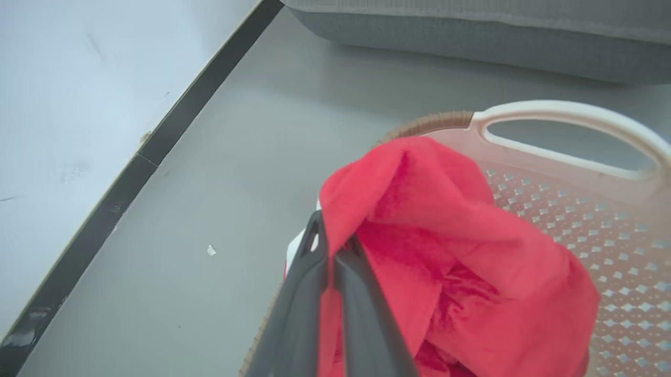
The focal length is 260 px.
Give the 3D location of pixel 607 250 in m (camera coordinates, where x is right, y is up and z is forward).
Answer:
(0.200, -0.037, 0.177)

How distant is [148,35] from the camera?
0.389 meters

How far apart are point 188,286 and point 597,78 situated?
1.835ft

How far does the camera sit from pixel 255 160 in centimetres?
41.6

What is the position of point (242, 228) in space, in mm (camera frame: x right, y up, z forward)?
(-136, -41, 371)

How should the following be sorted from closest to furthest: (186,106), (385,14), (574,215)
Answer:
(574,215)
(385,14)
(186,106)

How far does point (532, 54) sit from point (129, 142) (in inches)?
23.23

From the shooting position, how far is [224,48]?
498mm

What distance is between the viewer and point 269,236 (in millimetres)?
354

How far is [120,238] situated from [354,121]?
448 millimetres

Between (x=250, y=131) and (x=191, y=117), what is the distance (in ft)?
0.486

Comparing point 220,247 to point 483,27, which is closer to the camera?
point 483,27

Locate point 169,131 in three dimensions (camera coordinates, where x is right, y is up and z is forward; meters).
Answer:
(-0.313, 0.130, 0.468)

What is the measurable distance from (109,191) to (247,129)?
25.8 centimetres

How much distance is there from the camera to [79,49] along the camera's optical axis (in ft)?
1.073

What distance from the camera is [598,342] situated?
0.186m

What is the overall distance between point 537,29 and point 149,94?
0.546 metres

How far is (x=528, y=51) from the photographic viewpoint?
0.847 ft

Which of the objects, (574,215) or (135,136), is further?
(135,136)

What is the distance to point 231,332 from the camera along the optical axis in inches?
12.41

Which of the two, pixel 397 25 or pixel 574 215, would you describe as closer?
pixel 574 215

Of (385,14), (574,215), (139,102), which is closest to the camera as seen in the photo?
(574,215)

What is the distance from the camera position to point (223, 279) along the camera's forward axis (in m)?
0.347
